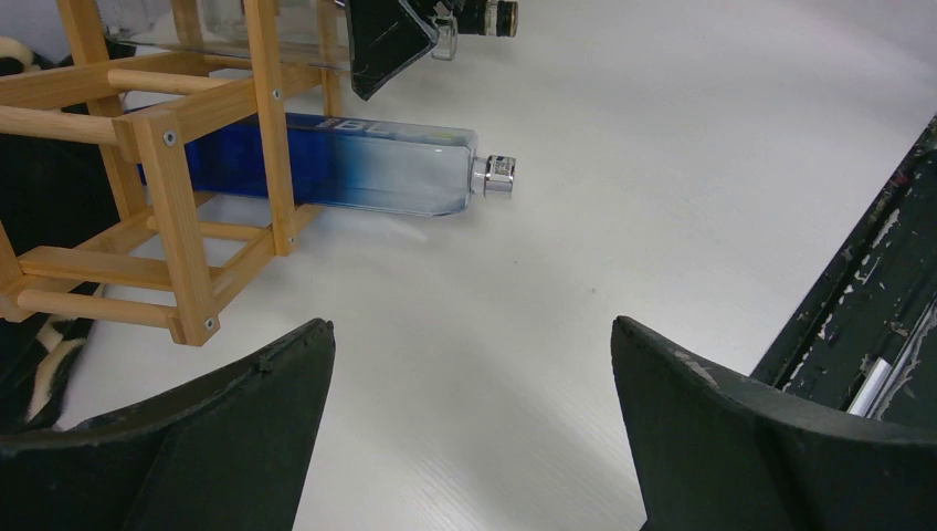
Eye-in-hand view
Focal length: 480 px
Estimate the straight-line distance from the gripper tips to the rack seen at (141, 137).
0.181 metres.

